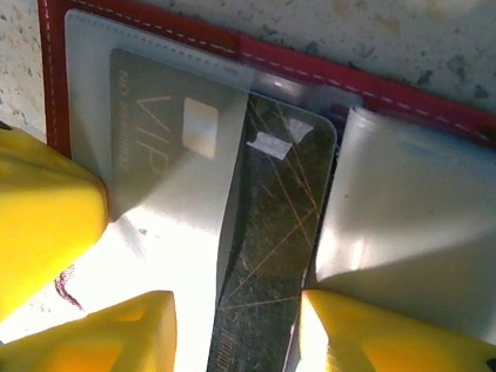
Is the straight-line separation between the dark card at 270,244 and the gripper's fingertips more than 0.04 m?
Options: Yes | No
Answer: No
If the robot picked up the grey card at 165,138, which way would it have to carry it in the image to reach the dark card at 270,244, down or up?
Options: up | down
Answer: down
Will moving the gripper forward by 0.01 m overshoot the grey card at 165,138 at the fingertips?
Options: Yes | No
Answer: No
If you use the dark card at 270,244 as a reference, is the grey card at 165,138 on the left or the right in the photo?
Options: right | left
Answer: left
